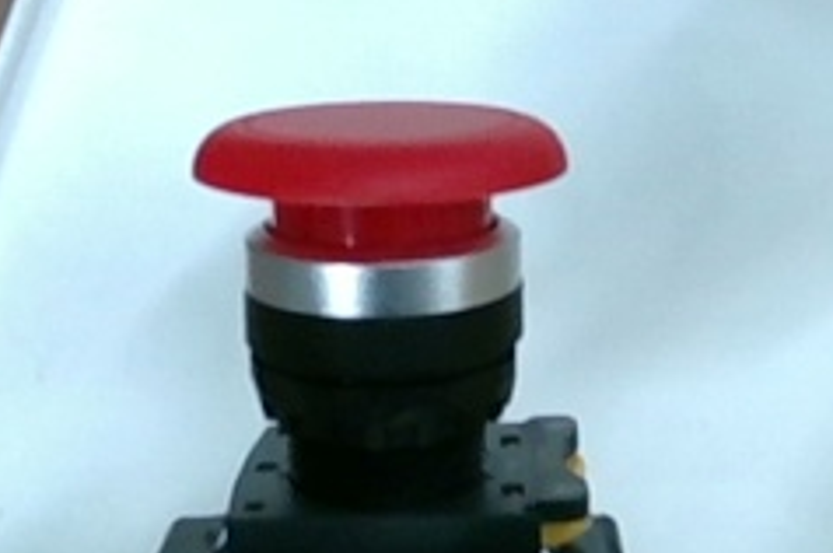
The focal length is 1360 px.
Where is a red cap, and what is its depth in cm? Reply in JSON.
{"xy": [383, 176], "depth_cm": 13.5}
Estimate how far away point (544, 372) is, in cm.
23.0
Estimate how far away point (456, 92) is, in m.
0.219
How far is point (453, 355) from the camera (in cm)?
13.8
